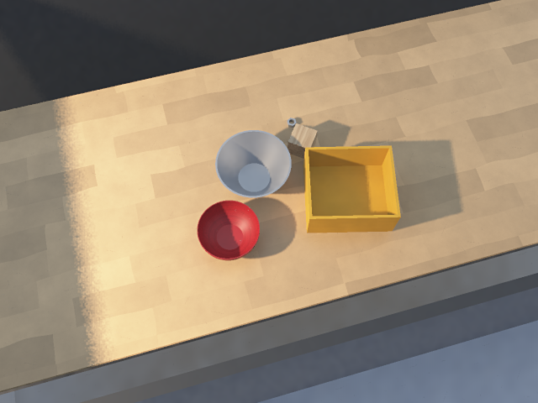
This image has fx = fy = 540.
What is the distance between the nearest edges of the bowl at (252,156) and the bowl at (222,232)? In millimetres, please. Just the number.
14
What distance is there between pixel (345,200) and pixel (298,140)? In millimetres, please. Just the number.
163
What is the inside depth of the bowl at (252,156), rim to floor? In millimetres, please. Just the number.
69
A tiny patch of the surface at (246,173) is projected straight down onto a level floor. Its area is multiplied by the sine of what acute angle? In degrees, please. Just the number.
90
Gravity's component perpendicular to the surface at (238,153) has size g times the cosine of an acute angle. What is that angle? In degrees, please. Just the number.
59
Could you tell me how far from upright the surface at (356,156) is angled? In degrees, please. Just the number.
0
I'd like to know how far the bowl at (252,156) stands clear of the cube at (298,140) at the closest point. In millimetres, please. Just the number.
25
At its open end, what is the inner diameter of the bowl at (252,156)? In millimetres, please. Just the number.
151
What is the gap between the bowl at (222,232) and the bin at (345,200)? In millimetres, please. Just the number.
98
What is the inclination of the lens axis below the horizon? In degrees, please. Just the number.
67
